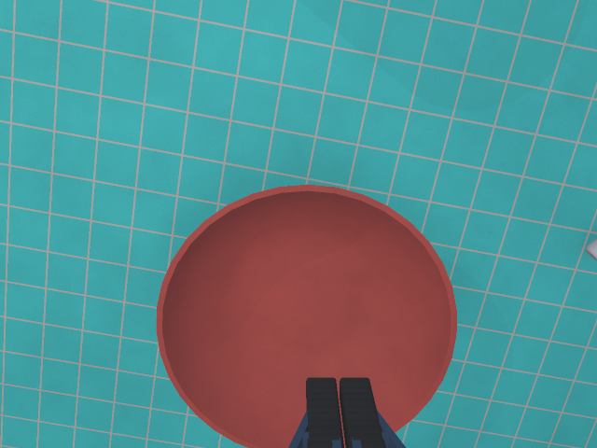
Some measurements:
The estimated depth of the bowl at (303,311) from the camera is 10.7in.
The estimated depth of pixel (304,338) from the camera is 10.8in.
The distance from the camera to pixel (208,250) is 9.5in.
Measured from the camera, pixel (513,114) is 9.7in away.
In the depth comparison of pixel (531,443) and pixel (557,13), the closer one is pixel (557,13).
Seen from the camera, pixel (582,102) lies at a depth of 9.6in.
